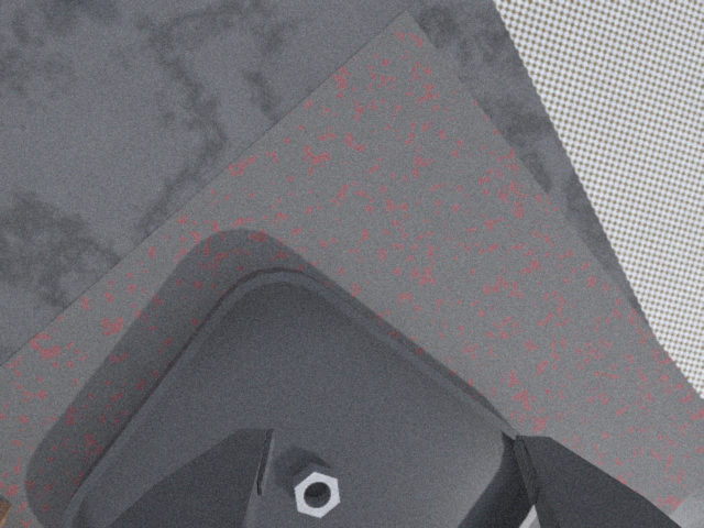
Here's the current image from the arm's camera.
estimated depth of the tray seen at (317,417) = 28.7 centimeters.
lens-to-surface at (553,231) distance = 30.5 centimeters.
depth at the nut seen at (321,501) = 28.7 centimeters.
range to the surface at (416,205) = 28.9 centimeters.
Euclidean distance the surface at (553,231) to the surface at (550,402) = 8.6 centimeters.
d(the nut seen at (321,501), the tray seen at (317,417)) = 3.8 centimeters.
dist the surface at (61,342) to the surface at (504,57) = 23.5 centimeters.
the surface at (504,57) range from camera = 29.0 centimeters.
